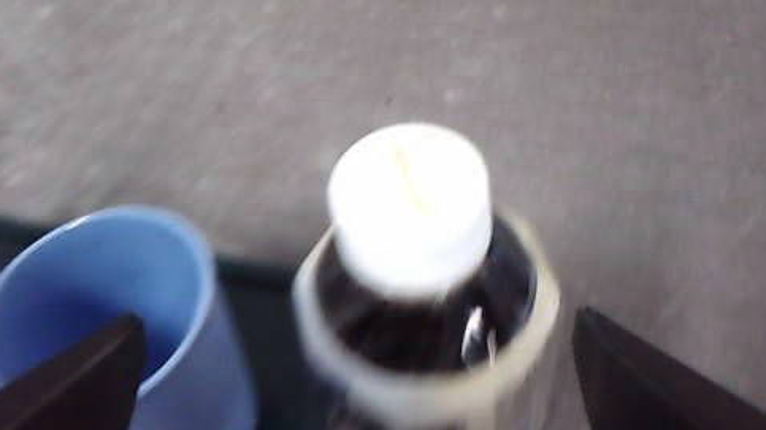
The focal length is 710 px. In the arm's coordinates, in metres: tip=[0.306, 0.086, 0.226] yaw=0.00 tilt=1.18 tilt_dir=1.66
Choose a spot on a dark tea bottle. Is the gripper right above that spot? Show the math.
Dark tea bottle: at (428, 299)
Going straight down, the gripper lands at: (395, 426)
Offset right in the picture ≈ 0.011 m
Offset up in the picture ≈ 0.014 m
Picture right, in the arm's axes = (cos(yaw), sin(yaw)) = (cos(0.00), sin(0.00)) = (1.000, 0.000)
Picture up, in the arm's axes = (-sin(yaw), cos(yaw)) = (0.000, 1.000)
Move = offset right * picture right + offset up * picture up = 0.011 * (1.000, 0.000) + 0.014 * (0.000, 1.000) = (0.011, 0.014) m
Goal = tip + move = (0.306, 0.086) + (0.011, 0.014) = (0.317, 0.100) m
Length of the move = sqrt(0.011^2 + 0.014^2) = 0.018 m
Lined up (within 0.02 m)? 0.018 < 0.02, so yes
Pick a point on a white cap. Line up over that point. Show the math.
White cap: at (411, 188)
Going straight down, the gripper lands at: (395, 426)
Offset right in the picture ≈ 0.011 m
Offset up in the picture ≈ 0.025 m
Picture right, in the arm's axes = (cos(yaw), sin(yaw)) = (cos(0.00), sin(0.00)) = (1.000, 0.000)
Picture up, in the arm's axes = (-sin(yaw), cos(yaw)) = (0.000, 1.000)
Move = offset right * picture right + offset up * picture up = 0.011 * (1.000, 0.000) + 0.025 * (0.000, 1.000) = (0.011, 0.025) m
Goal = tip + move = (0.306, 0.086) + (0.011, 0.025) = (0.317, 0.111) m
Length of the move = sqrt(0.011^2 + 0.025^2) = 0.027 m
Lined up already (within 0.02 m)? 0.027 >= 0.02, so no
